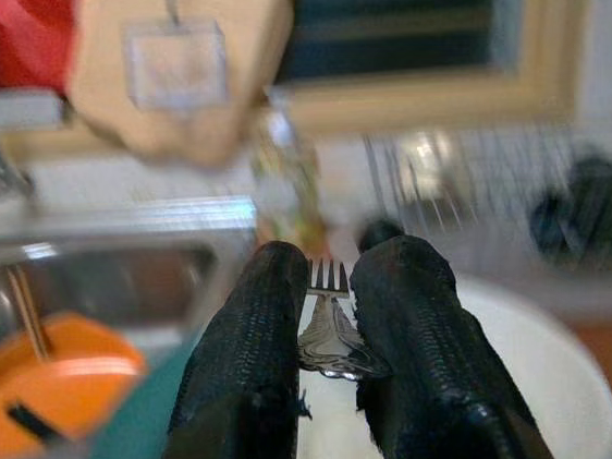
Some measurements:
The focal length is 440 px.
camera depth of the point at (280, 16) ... 59.9 centimeters
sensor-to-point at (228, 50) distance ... 58.5 centimeters
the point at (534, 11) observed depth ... 61.2 centimeters
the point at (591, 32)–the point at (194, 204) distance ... 59.6 centimeters
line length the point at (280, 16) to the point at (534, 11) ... 35.8 centimeters
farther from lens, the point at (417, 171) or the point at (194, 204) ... The point at (194, 204)
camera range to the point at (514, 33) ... 63.7 centimeters
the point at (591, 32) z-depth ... 57.5 centimeters
